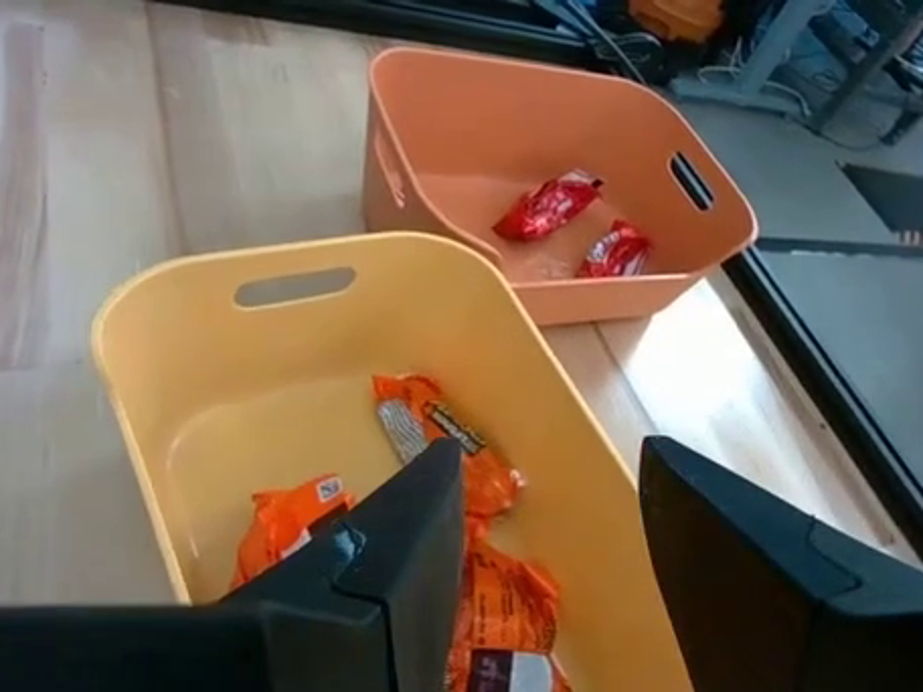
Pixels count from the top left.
Does the orange packet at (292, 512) need to be pushed right or left to be horizontally centred in the photo? Format: JSON

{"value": "right"}

Toward which side of the picture must the orange bin at (484, 124) be pushed to come into line with the gripper? Format: JSON

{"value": "right"}

Moving the orange packet so it sits at the orange bin at (484, 124): farther from the camera, or closer to the camera? Format: JSON

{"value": "farther"}

